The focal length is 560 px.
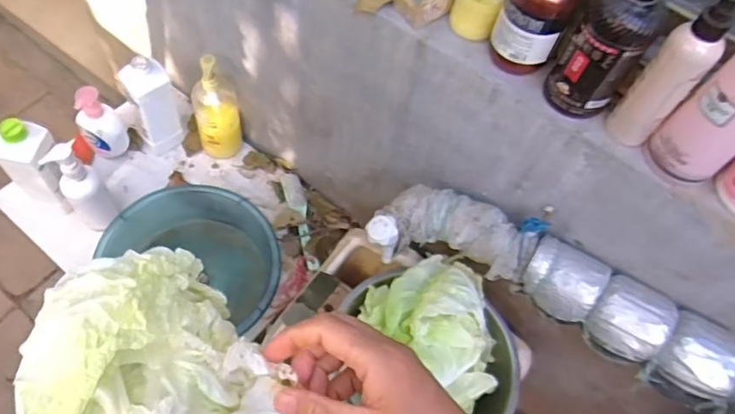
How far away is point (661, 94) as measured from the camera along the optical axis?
1.869 feet

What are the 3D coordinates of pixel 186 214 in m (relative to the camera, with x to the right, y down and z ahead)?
(-0.347, 0.015, 1.050)

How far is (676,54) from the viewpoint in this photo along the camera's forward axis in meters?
0.535

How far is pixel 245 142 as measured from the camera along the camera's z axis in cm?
119.1

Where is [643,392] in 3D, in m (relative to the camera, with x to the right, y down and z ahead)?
(0.429, 0.289, 0.909)

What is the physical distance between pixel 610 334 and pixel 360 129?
45.8cm

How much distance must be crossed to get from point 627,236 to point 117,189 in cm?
91.9

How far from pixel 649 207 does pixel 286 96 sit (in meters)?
0.596

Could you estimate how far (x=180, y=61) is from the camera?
1.132 meters

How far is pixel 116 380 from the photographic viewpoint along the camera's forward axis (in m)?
0.293

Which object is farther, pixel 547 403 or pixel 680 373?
pixel 547 403

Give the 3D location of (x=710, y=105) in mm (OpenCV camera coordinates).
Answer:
(315, -94, 539)

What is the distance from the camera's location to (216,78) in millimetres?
1036

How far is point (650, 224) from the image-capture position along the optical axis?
2.214 ft

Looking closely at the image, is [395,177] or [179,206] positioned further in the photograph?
[179,206]

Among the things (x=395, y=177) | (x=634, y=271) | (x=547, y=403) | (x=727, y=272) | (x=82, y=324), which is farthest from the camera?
(x=547, y=403)

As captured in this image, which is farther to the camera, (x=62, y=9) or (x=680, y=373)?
(x=62, y=9)

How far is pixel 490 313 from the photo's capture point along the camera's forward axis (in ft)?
2.980

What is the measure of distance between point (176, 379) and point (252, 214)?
2.319 feet

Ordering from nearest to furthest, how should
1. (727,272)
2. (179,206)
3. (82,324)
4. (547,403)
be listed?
(82,324) → (727,272) → (179,206) → (547,403)

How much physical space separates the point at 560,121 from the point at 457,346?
1.224 feet

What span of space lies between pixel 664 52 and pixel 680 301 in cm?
32.5

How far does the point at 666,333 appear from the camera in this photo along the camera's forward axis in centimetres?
68.4
